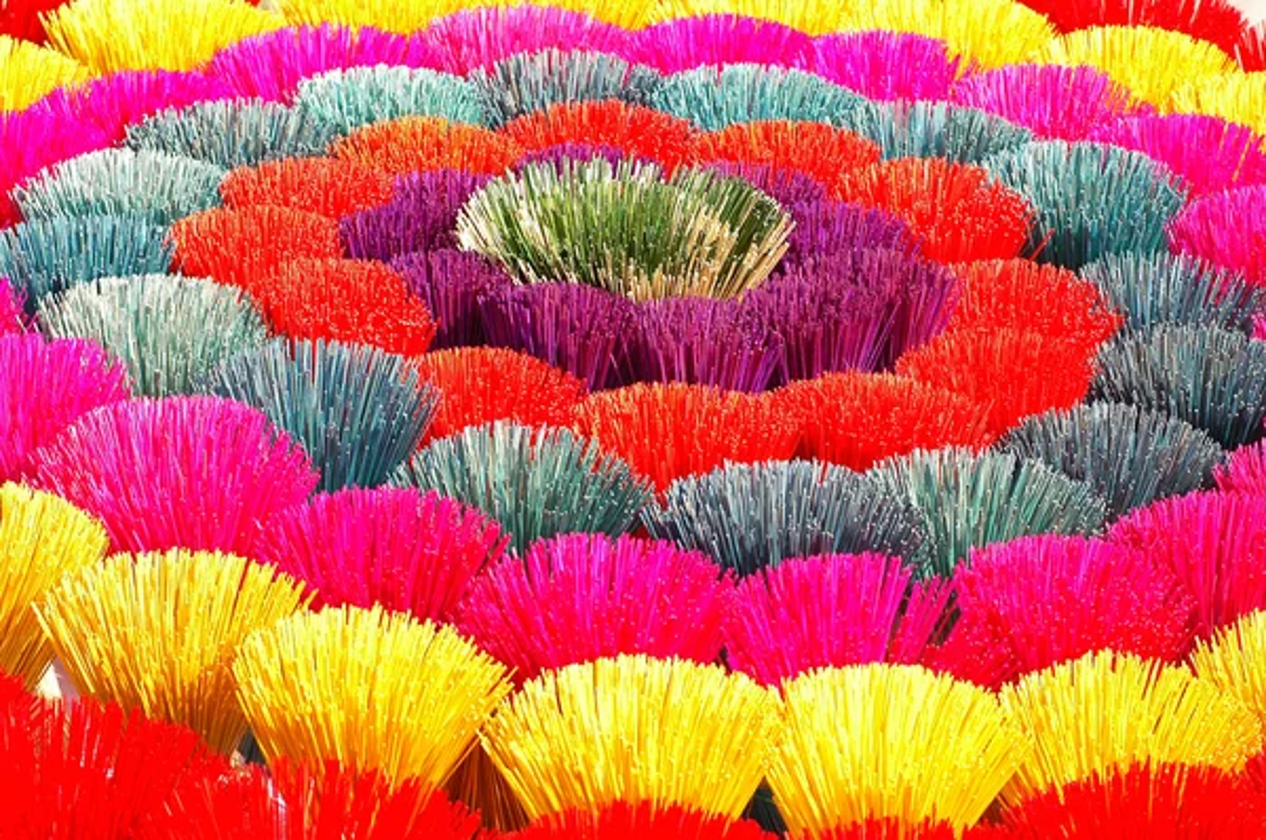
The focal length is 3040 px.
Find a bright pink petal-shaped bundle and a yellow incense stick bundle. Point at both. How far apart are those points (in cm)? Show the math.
Bright pink petal-shaped bundle: pixel (176, 473), depth ≈ 373.6 cm
Yellow incense stick bundle: pixel (636, 737), depth ≈ 318.6 cm
Gap in the image plane ≈ 62.5 cm
Depth gap = 373.6 − 318.6 = 55.0 cm
Distance = √(gap in the image plane² + depth gap²) = √(62.5² + 55.0²) = 83.3 cm
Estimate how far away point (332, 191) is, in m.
4.91
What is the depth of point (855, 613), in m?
3.44
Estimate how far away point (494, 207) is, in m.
4.70
